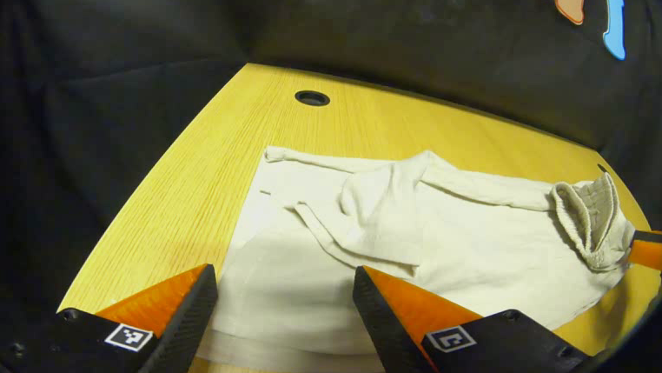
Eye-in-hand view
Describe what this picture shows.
A crumpled off-white piece of fabric lies on a light wood-grain table with black cloth behind it, and black and orange gripper fingers are in the foreground.
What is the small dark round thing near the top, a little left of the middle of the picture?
It looks like a round cable hole with a dark rim.
What's the camera depth reading for the surface at 382,330? Answer in a sentence.
In this image, the depth of the surface at 382,330 is roughly 10.5 cm.
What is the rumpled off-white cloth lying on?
The cloth is lying on a light wooden table.
Where along the depth axis is the point located at 291,290, counting from the camera? Answer in a sentence.
The range from the camera to the point located at 291,290 is 14.8 cm.
Along the viewing direction, how far away is the surface at 232,288? Answer in a sentence.
The surface at 232,288 appears at a camera distance of 14.0 cm.
